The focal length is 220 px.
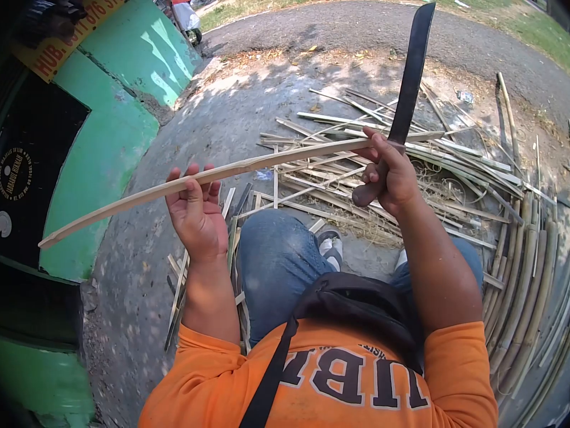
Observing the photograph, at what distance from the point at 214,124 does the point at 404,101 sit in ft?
4.04

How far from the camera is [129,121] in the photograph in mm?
1247

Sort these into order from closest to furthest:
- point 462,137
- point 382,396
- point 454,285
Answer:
point 382,396, point 454,285, point 462,137

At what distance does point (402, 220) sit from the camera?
314 mm

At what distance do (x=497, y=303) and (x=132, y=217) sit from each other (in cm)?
201.2

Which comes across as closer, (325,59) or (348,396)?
(348,396)

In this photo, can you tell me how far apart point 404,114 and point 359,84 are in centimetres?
99.9

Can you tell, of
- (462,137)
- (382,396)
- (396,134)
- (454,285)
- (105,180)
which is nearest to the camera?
(382,396)

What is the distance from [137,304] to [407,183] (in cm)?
136.2

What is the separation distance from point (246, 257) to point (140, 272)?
3.226ft

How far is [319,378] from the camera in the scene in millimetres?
220

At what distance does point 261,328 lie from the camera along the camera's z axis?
0.43 meters

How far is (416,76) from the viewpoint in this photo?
246 millimetres

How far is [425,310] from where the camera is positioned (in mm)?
271

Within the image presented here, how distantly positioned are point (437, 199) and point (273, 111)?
3.145 ft

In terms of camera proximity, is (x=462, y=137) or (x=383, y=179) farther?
(x=462, y=137)

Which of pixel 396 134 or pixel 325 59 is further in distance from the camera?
pixel 325 59

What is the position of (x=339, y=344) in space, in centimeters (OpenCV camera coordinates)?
(8.3, 20.2, 28.8)

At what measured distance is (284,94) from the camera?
1.20m

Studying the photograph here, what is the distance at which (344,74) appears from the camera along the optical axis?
43.79 inches

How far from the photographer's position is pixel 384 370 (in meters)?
0.22

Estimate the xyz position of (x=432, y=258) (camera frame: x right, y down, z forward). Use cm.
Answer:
(21.7, 6.4, 26.5)

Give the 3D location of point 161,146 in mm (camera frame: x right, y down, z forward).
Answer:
(-926, -505, 1390)
